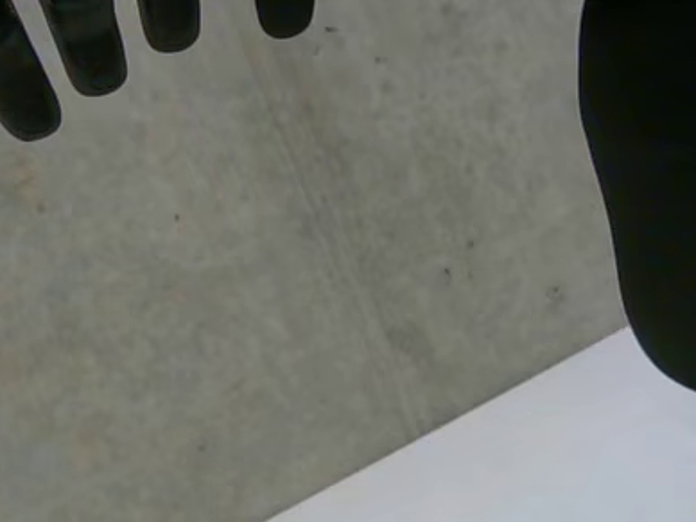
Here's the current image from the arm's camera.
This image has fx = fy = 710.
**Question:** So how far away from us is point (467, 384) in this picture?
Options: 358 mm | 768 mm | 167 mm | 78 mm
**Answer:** 768 mm

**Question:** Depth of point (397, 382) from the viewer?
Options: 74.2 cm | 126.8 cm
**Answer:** 74.2 cm

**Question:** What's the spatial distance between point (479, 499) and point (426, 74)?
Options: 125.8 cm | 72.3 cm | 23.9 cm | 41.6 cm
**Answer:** 41.6 cm

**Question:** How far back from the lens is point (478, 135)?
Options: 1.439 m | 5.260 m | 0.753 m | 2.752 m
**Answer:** 0.753 m

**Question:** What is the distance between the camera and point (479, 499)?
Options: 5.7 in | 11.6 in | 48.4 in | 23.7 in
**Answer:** 23.7 in

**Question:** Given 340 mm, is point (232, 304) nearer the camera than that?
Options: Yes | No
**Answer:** No

